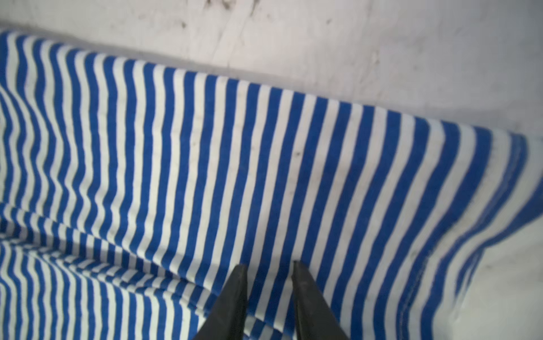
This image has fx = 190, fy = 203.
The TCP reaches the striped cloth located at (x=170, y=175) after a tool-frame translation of five centimetres left, four centimetres up and two centimetres forward.
